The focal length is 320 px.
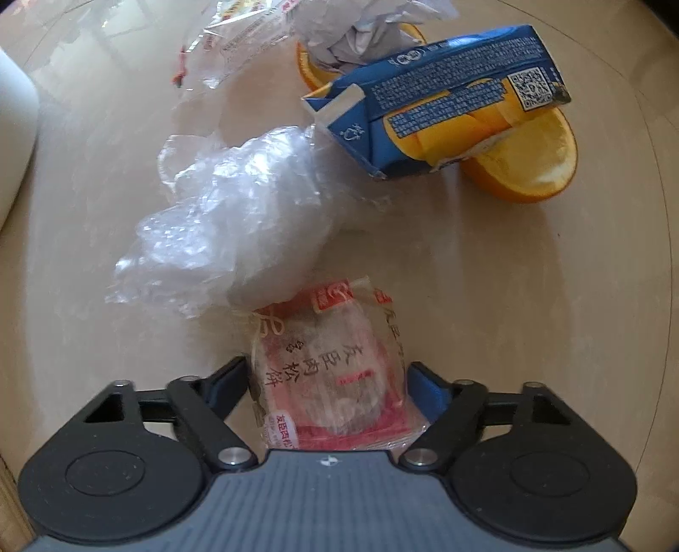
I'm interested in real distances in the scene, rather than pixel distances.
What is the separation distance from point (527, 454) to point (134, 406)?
0.098 meters

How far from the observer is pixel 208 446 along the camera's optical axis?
0.191 ft

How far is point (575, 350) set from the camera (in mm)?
167

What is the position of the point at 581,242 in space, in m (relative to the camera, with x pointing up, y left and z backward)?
(0.032, -0.163, -0.169)

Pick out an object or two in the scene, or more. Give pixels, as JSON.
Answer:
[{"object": "red snack packet", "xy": [331, 364]}, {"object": "crumpled clear plastic bag", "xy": [229, 221]}, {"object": "clear wrapper", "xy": [238, 38]}]

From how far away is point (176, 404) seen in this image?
0.241 feet

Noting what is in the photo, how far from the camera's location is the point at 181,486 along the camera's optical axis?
1.70 inches

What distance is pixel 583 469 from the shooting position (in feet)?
0.138

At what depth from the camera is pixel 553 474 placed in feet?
0.143

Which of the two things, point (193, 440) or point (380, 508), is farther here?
point (193, 440)

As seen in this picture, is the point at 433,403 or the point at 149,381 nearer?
the point at 433,403

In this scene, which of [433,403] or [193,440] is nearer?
[193,440]

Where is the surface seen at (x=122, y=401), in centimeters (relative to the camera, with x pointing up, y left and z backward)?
(-3.2, 6.3, -7.0)

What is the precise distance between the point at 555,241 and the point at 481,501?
0.183m

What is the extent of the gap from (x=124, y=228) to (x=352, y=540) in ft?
0.641

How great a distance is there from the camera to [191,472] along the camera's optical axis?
48 mm

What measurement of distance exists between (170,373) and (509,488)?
176 millimetres

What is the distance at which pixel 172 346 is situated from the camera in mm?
159
